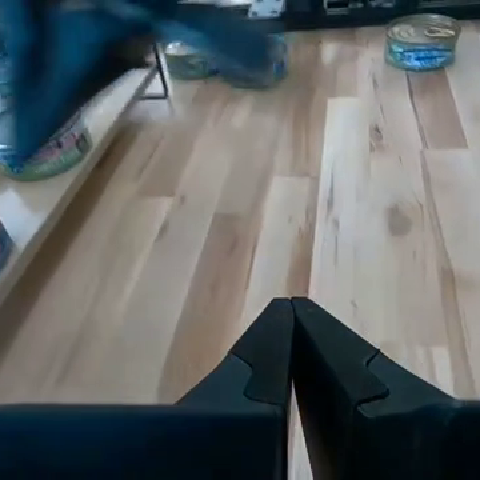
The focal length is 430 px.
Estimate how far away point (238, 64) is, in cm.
15.8
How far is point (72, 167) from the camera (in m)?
0.373
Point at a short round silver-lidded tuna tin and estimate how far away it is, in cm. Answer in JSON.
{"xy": [422, 35], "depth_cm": 49.6}
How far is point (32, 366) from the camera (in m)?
0.289
